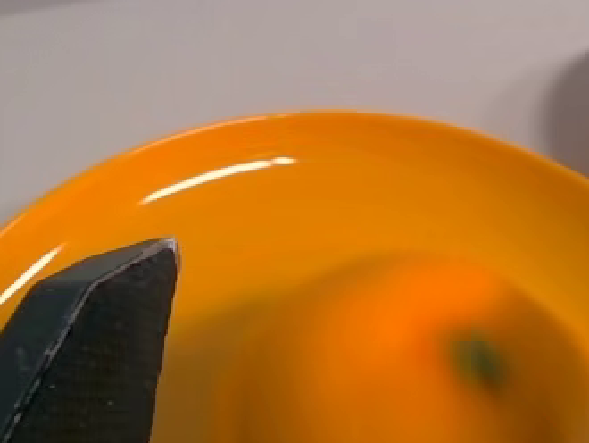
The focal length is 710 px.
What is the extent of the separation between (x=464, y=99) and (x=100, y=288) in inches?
8.05

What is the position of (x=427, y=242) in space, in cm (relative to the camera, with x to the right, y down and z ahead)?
(3.8, 0.6, 19.8)

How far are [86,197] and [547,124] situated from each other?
6.21 inches

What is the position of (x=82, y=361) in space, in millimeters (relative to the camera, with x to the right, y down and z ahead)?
(-21, 14, 73)

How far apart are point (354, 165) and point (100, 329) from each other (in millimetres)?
149

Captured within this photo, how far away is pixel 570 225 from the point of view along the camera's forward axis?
0.623ft

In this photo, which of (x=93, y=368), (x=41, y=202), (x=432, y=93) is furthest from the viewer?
(x=432, y=93)

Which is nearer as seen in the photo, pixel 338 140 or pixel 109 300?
pixel 109 300

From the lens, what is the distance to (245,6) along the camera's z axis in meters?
0.313

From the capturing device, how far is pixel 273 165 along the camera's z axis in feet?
0.712

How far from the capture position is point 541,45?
0.287 metres

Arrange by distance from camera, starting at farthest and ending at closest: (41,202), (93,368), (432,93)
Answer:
(432,93) > (41,202) > (93,368)

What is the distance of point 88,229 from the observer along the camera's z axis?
0.192 meters

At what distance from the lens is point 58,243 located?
18.7 cm

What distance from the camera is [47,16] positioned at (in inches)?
12.06

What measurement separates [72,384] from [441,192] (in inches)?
6.16

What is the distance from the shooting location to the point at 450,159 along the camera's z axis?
0.213 meters

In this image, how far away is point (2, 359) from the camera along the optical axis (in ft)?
0.227

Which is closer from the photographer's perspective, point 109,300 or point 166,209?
point 109,300

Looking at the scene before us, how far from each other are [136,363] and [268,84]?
19.1 cm

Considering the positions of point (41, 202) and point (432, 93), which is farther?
point (432, 93)

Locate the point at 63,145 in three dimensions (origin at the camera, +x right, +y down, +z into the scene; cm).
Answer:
(-7.5, -2.5, 23.7)

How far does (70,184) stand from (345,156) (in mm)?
81
